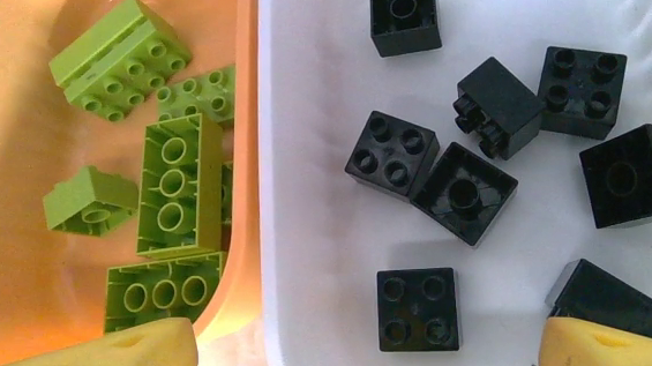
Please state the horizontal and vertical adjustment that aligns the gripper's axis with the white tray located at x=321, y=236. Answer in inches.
Left by 0.8 in, down by 1.5 in.
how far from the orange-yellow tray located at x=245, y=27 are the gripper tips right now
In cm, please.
Roughly 13.9 cm.
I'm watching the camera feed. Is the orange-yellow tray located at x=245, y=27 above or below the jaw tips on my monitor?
Above.
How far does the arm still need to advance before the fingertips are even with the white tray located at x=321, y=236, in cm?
Roughly 9.4 cm.
